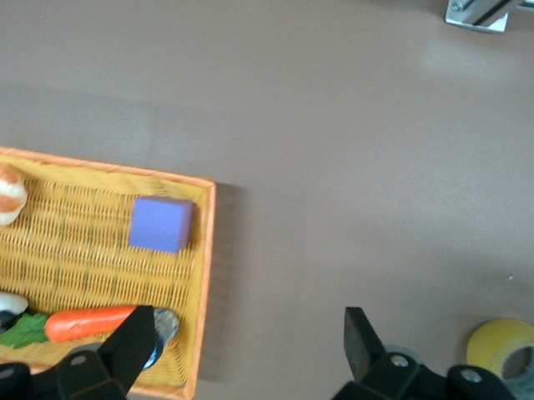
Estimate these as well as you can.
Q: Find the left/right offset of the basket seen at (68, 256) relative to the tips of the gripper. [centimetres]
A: Left 28.0 cm
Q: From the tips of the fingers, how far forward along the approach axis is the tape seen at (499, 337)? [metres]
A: 0.244 m
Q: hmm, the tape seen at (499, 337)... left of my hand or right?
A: Right
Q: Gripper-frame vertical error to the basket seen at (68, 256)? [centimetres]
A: Down 4.0 cm
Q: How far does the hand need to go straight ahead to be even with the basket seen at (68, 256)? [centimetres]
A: 29.4 cm
